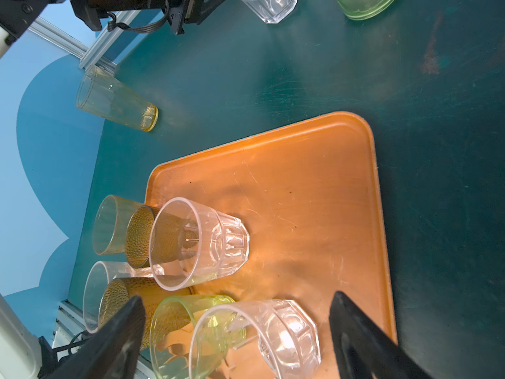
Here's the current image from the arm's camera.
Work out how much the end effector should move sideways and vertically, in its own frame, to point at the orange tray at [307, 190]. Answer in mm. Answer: 84 millimeters right, then 29 millimeters down
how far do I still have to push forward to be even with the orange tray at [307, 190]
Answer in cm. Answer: 14.6 centimeters
